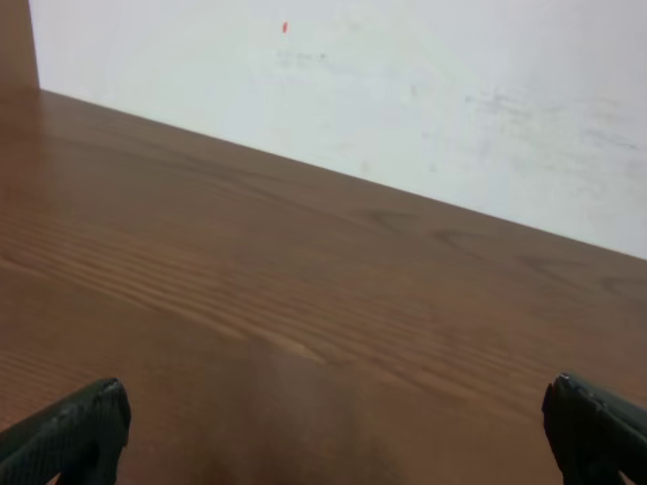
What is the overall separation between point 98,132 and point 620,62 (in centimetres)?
62.2

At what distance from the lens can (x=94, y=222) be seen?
399 mm

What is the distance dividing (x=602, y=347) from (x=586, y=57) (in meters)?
0.320

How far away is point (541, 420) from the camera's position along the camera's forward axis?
313mm

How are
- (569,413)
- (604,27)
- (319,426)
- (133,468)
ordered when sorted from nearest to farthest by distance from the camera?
(569,413)
(133,468)
(319,426)
(604,27)

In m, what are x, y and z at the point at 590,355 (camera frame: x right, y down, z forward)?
(0.240, 0.102, 0.385)

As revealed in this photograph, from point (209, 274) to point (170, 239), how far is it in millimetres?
59

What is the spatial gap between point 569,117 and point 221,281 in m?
0.445

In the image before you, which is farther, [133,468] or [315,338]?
[315,338]

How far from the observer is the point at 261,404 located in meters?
0.278

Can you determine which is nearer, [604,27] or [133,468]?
[133,468]

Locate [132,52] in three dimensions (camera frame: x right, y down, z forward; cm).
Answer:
(-25.1, -25.1, 58.5)

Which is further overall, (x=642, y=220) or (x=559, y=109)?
(x=642, y=220)

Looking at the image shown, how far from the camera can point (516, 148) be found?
0.543 meters

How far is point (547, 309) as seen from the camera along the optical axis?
17.05 inches

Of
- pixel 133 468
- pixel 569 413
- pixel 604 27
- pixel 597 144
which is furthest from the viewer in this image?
pixel 597 144

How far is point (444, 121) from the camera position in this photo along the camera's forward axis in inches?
21.47

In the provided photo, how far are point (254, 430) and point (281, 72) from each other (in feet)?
1.445

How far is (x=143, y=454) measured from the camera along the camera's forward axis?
23.7 cm

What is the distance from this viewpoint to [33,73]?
618 mm

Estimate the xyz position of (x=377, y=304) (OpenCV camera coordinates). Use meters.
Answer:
(0.048, 0.054, 0.386)

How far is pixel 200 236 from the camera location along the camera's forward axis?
16.35 inches

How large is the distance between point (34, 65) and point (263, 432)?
622 millimetres
